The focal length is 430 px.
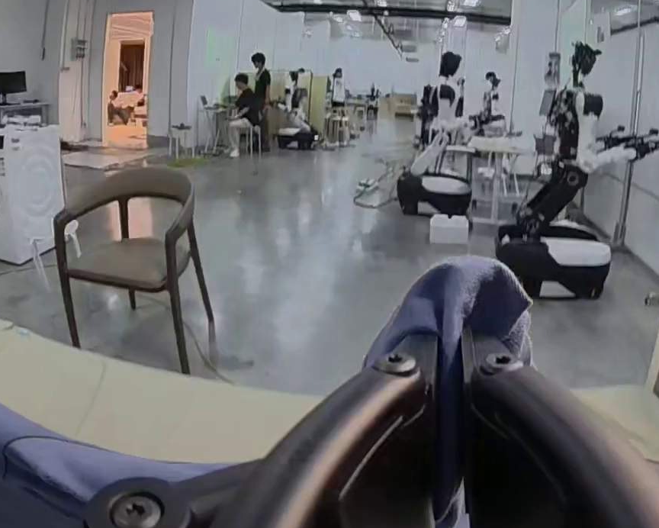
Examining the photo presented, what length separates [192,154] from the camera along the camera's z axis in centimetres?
660.5

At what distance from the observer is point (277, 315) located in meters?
2.392

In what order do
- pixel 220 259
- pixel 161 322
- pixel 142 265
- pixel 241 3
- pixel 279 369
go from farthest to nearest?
pixel 241 3, pixel 220 259, pixel 161 322, pixel 279 369, pixel 142 265

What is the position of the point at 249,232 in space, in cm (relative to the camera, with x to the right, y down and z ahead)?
(-66.1, -23.9, 361.5)

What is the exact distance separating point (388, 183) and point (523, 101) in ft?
7.153

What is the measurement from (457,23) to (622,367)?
666.5 centimetres

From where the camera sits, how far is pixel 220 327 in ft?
7.432

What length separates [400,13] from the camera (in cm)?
644.5

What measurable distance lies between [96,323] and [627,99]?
3857 millimetres

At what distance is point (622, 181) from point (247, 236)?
3064 millimetres

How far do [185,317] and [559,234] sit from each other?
87.62 inches

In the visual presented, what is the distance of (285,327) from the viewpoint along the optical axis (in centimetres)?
228.3

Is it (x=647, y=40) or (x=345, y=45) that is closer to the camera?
(x=647, y=40)

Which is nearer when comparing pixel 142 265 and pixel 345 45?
pixel 142 265

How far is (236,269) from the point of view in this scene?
293.7 centimetres

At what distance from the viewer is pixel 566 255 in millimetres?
2221

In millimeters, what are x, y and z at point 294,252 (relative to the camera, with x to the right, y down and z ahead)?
(-262, -75, 3249)

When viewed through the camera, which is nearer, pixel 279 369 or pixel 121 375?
pixel 121 375

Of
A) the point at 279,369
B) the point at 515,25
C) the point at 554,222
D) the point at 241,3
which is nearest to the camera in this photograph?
the point at 279,369

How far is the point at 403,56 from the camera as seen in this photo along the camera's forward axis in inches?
267.46

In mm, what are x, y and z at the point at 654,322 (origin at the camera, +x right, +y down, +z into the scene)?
(1728, 433, 1937)

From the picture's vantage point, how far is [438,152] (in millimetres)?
3822

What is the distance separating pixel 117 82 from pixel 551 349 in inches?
316.02
